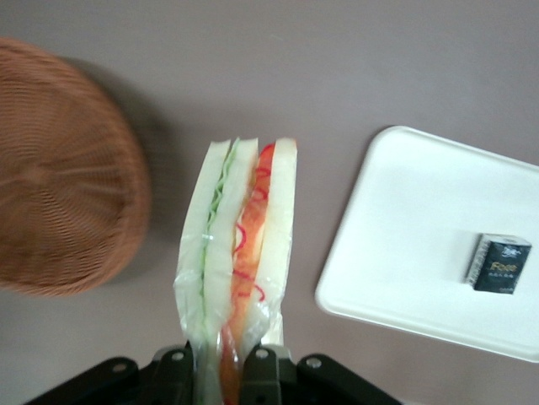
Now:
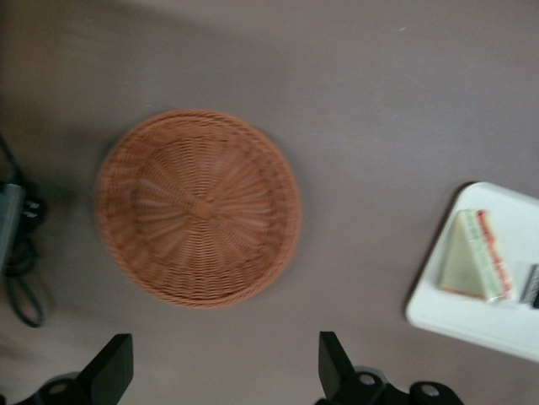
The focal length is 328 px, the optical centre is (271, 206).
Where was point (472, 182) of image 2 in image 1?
[389, 126]
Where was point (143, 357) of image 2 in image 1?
[10, 350]
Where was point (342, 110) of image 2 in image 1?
[199, 31]
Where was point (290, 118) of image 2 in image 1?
[130, 47]
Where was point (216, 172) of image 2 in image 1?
[41, 126]
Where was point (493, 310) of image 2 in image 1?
[429, 291]
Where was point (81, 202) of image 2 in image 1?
out of view
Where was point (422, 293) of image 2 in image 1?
[335, 272]
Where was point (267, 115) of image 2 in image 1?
[99, 43]
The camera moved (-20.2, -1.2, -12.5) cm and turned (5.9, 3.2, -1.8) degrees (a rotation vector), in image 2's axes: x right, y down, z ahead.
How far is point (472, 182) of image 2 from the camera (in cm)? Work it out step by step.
Match in image 1: (389, 126)
Lens distortion: small
Without the rotation = (389, 126) rotated by (-5.9, -3.2, 1.8) degrees = (369, 165)
Shift in x = 369 - 472 = -103 px
Pixels from centre = 369 - 271 = 98 px
Depth = (focal length · move right - pixels from centre · move ahead) / shift = (328 · (-20.2) - 98 · (-12.5)) / (-103) = (-6625.6 - (-1225)) / (-103) = -5400.6 / (-103) = 52.4 cm
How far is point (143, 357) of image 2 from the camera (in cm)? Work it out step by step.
Match in image 1: (10, 350)
Lens distortion: small
Without the rotation = (10, 350) rotated by (-5.9, -3.2, 1.8) degrees = (-42, 391)
Shift in x = -42 - 143 = -185 px
Pixels from centre = -42 - 271 = -313 px
Depth = (focal length · move right - pixels from centre · move ahead) / shift = (328 · (-20.2) - (-313) · (-12.5)) / (-185) = (-6625.6 - 3912.5) / (-185) = -10538.1 / (-185) = 57.0 cm
